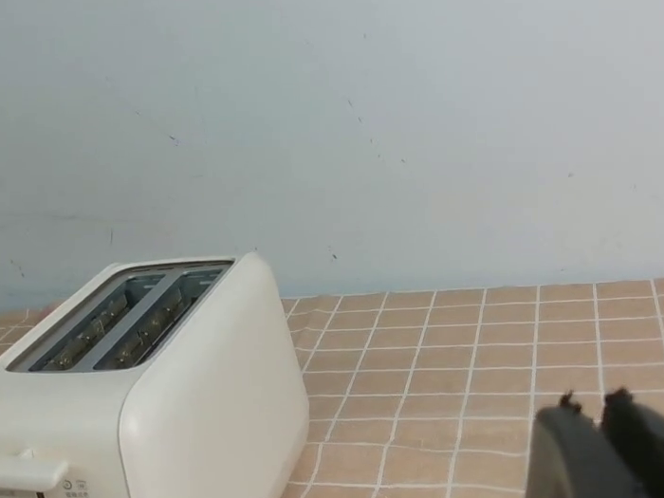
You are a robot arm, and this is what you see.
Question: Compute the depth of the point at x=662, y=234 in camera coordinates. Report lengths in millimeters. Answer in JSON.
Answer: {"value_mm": 806}

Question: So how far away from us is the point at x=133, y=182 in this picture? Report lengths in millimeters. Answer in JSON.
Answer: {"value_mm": 935}

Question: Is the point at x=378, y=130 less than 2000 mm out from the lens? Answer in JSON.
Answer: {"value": true}

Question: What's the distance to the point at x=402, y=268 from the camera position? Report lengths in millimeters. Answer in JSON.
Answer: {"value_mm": 889}

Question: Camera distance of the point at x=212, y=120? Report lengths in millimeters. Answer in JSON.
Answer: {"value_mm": 879}

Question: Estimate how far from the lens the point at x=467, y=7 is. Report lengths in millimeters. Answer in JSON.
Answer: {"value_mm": 774}

